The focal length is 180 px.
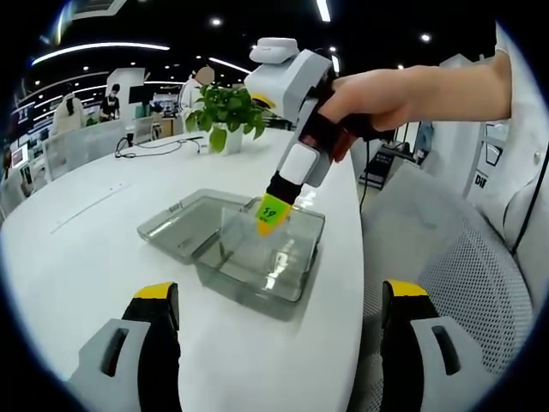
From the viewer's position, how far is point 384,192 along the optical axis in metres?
0.341

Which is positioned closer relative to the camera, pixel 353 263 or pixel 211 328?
pixel 211 328

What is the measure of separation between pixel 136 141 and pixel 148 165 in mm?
2302

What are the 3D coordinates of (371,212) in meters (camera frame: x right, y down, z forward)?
(0.201, 0.016, 0.354)

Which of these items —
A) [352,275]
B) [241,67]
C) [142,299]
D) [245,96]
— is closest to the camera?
[142,299]

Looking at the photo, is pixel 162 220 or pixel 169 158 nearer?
pixel 162 220

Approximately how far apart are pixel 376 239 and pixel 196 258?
0.291 meters

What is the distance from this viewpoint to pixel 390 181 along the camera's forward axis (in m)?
0.335

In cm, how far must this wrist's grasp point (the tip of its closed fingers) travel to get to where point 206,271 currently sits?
8.6

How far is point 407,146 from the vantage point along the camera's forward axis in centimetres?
246.8

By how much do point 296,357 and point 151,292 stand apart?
137mm

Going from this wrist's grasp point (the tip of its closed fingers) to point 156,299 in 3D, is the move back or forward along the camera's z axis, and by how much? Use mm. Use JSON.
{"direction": "back", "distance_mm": 45}

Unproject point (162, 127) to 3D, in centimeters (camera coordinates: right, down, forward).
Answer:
(-283.8, -189.5, 345.4)

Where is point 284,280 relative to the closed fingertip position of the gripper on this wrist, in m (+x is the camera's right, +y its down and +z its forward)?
(0.003, 0.033, 0.093)

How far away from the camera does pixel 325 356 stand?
0.124m

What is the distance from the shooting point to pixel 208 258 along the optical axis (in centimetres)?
19.1

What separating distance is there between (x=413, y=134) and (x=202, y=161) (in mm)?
4771

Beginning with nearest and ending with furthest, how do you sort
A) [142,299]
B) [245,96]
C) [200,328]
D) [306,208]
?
[142,299], [200,328], [306,208], [245,96]

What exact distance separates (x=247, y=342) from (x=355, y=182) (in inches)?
22.90

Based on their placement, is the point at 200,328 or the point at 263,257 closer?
the point at 200,328

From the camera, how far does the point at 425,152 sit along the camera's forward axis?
1.938 meters

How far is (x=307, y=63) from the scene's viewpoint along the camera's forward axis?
0.393 feet

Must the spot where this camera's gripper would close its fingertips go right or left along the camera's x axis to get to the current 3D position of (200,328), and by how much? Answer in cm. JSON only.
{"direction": "left", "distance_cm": 8.1}

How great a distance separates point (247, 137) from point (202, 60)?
4764 mm

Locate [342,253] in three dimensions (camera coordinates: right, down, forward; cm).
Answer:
(10.0, 7.6, 26.5)

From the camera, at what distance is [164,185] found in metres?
0.389

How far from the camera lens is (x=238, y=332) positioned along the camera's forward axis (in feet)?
0.464
